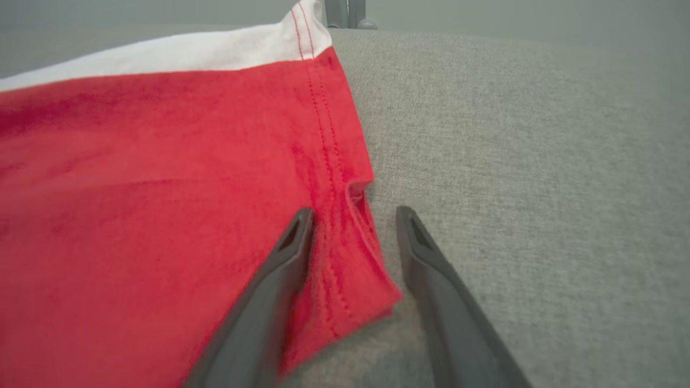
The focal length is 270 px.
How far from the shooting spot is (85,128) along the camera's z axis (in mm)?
122

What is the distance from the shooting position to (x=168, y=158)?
0.115 m

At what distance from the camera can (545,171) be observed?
106mm

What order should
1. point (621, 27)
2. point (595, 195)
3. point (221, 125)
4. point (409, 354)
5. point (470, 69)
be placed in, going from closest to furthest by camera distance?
point (409, 354)
point (595, 195)
point (221, 125)
point (470, 69)
point (621, 27)

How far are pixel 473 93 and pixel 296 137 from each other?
0.310ft

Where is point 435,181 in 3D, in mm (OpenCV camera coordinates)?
(36, -4, 105)

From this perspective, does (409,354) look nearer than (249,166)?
Yes

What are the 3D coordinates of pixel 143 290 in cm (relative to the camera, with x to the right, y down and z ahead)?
(-6.5, 3.2, 8.4)

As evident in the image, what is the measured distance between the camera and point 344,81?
13.4 centimetres

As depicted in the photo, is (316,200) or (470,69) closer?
(316,200)

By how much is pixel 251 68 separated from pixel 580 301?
0.169 meters

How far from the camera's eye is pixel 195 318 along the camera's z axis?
7.9cm

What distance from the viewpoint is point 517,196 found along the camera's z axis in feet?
0.327

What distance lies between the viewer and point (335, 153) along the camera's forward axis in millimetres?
111

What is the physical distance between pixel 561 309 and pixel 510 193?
42mm

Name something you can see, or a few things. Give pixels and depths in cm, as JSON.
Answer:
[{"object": "shorts", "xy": [162, 189], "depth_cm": 10.6}]

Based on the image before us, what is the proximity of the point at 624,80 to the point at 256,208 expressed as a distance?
208 mm

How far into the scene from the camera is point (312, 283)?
0.083 metres
